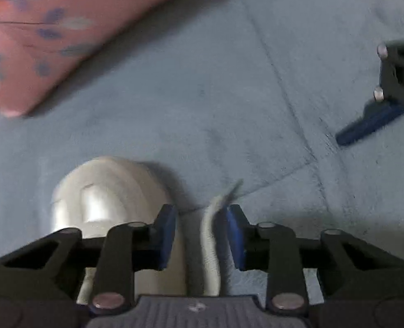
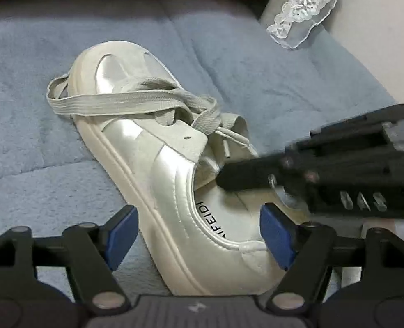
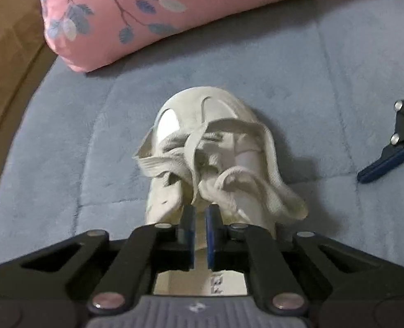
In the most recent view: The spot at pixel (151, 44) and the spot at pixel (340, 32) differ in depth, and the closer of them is the spot at pixel (340, 32).
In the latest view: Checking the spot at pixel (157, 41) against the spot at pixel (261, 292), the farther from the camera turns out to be the spot at pixel (157, 41).
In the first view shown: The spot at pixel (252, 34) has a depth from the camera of 27.1 cm.
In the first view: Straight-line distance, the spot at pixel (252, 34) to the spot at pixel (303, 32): 5.3 cm.
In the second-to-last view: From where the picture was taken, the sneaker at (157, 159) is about 18.2 cm away.
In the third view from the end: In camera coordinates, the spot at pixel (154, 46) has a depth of 32.4 cm.
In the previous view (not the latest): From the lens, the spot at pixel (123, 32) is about 35.1 cm away.
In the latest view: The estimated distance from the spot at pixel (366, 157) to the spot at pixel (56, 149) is 36.0 cm.
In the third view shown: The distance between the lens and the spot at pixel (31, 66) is 82.1 cm.
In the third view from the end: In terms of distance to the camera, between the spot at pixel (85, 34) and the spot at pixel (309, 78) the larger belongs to the spot at pixel (85, 34).
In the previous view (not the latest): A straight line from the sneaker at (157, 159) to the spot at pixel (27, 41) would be 21.3 cm long.
